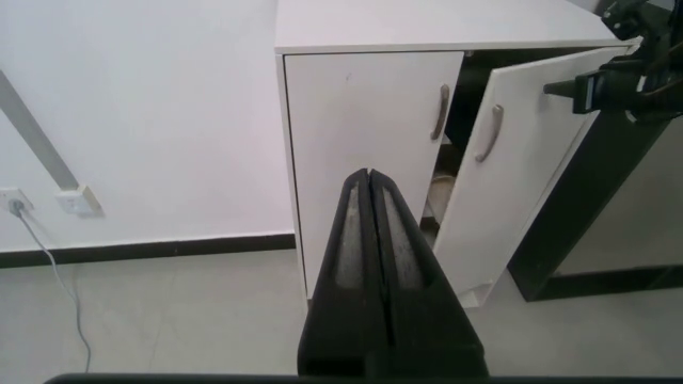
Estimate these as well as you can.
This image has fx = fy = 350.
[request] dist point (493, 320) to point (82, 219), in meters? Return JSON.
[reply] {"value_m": 1.277}
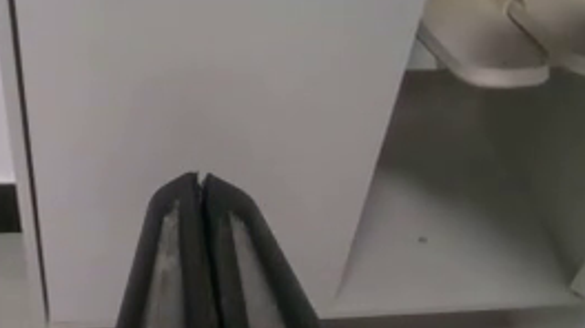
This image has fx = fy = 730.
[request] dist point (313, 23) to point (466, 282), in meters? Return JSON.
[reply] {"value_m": 0.371}
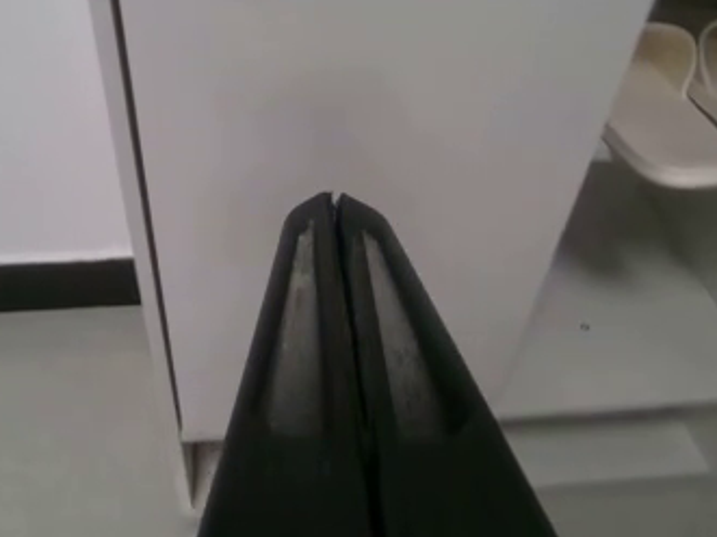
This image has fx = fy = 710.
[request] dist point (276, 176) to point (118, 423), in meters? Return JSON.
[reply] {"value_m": 0.463}
